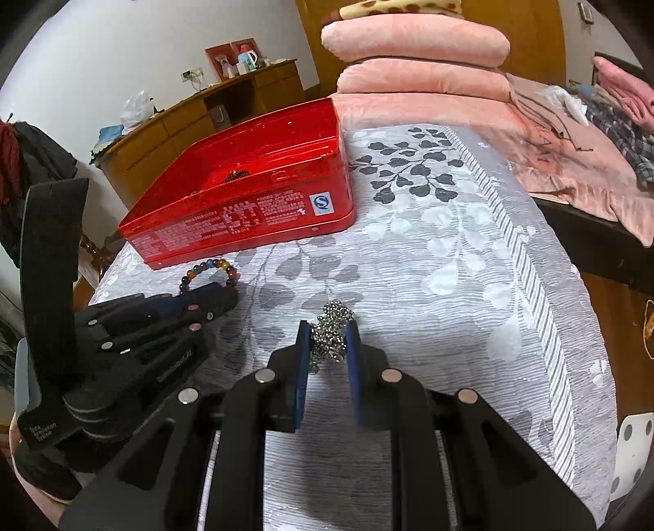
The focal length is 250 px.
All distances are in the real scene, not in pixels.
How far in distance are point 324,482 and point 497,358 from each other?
0.113 metres

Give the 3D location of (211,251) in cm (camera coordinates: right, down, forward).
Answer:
(-11.1, -1.6, 22.1)

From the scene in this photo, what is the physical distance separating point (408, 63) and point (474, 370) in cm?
87.9

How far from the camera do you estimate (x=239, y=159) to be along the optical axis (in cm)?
36.9

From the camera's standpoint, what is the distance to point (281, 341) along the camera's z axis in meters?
0.152

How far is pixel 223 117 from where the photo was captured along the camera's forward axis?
1581mm

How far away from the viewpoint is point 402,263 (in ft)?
0.559

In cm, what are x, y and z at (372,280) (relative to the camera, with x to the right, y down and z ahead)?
(3.0, 0.8, 16.7)

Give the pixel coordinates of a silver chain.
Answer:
[332,333]

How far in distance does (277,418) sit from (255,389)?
11mm

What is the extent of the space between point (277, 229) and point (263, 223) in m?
0.013

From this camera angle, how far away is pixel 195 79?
1.548 m

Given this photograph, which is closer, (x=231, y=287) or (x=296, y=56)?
(x=231, y=287)

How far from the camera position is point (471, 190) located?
204 millimetres

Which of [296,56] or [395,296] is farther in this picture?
[296,56]

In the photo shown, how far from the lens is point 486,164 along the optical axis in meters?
0.228

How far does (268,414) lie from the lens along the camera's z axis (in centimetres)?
6.3

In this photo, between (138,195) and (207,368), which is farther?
(138,195)
